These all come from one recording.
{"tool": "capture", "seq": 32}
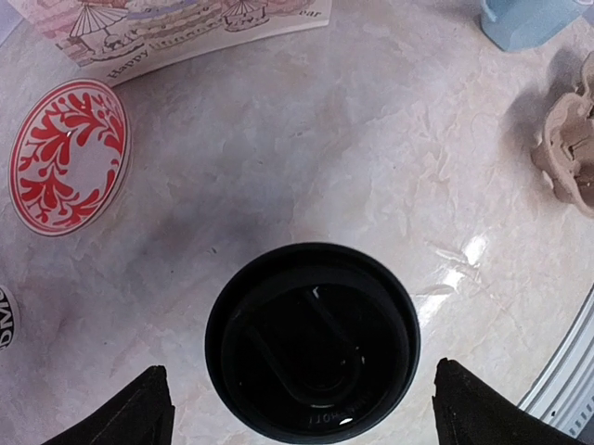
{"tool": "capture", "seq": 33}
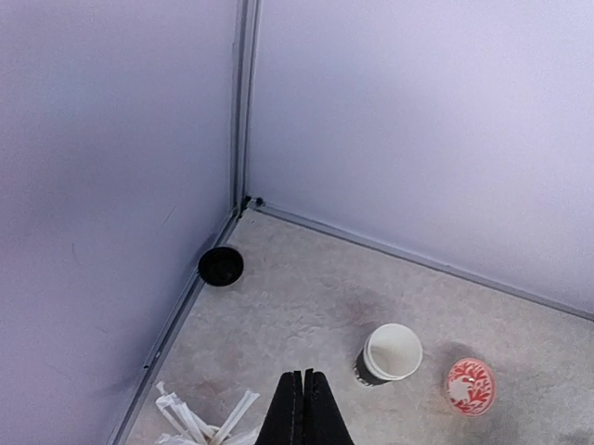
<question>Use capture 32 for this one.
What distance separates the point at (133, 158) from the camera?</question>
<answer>Roughly 24.1 cm.</answer>
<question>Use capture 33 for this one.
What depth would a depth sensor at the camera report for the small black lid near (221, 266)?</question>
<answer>Roughly 64.4 cm.</answer>
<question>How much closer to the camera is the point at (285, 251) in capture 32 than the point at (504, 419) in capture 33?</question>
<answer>36.5 cm.</answer>
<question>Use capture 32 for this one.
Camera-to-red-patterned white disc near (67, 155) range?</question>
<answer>Roughly 22.2 cm.</answer>
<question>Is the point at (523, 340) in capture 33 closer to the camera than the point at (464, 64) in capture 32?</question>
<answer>No.</answer>
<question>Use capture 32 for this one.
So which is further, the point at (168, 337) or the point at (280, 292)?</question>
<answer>The point at (168, 337).</answer>
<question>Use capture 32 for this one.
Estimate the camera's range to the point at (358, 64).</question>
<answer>Roughly 25.1 cm.</answer>
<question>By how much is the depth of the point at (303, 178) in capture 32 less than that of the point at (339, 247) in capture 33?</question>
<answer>47.9 cm.</answer>
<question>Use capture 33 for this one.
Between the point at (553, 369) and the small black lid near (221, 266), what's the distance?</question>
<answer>Roughly 82.1 cm.</answer>
